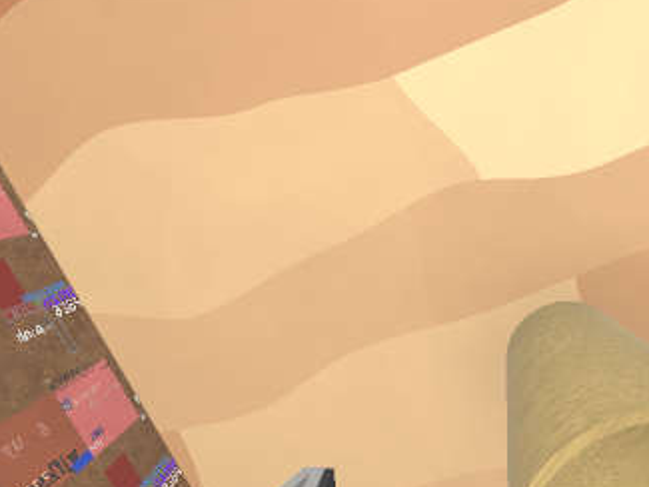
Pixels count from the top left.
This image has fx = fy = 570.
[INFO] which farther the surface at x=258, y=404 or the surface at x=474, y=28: the surface at x=258, y=404
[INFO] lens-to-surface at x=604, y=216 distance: 20.3cm
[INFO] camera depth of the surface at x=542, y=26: 19.8cm
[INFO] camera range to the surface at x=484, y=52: 20.4cm
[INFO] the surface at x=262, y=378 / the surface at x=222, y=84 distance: 11.6cm
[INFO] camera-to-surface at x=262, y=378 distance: 24.5cm
